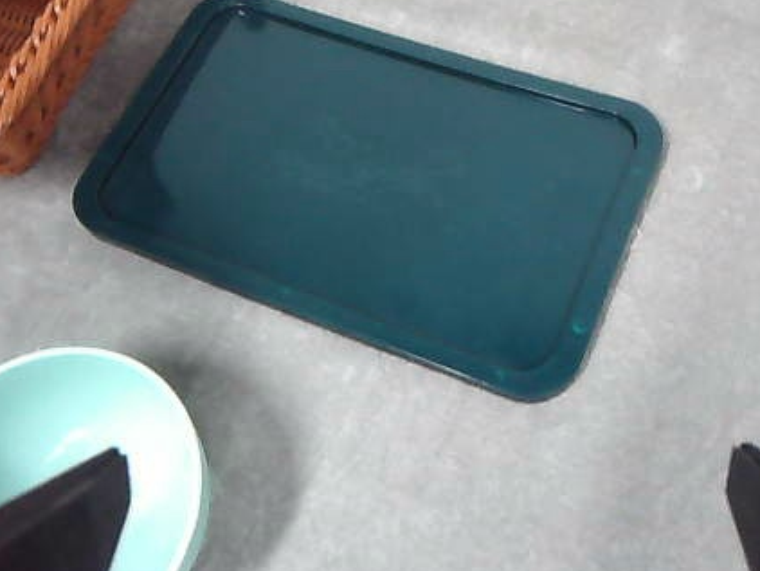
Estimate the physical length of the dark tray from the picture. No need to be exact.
27cm

